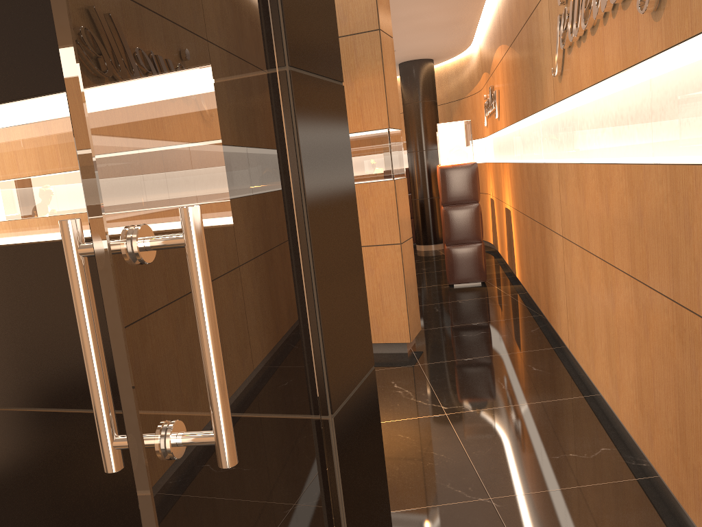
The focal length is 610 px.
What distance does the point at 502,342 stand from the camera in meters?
5.12

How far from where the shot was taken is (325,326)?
1566mm

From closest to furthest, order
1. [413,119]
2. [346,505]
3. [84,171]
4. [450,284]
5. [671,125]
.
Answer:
[84,171] < [346,505] < [671,125] < [450,284] < [413,119]

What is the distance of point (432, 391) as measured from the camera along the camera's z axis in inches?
165

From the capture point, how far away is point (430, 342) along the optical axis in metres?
5.35

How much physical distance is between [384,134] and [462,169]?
271cm

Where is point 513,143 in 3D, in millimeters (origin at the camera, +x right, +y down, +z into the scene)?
(1733, -1274, 6472)

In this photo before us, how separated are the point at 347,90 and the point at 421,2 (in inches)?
102

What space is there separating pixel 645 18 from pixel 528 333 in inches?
132

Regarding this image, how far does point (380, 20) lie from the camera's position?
4676 millimetres

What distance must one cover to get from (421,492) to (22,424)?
1.80 m

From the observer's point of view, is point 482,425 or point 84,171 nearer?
point 84,171

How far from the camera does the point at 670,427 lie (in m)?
2.46

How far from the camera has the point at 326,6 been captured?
1.71m

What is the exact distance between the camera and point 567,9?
11.1ft

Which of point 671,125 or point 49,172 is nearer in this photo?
point 49,172

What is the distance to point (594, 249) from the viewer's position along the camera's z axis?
3.42 metres

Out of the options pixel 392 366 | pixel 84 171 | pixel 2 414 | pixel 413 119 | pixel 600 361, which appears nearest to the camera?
pixel 84 171

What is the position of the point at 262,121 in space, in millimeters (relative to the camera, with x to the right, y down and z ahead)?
(-185, -297, 1276)

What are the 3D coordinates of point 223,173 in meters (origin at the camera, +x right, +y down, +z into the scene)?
(-0.21, -0.15, 1.01)

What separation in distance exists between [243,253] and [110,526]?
1284 mm

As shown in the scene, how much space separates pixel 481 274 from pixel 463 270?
22 centimetres
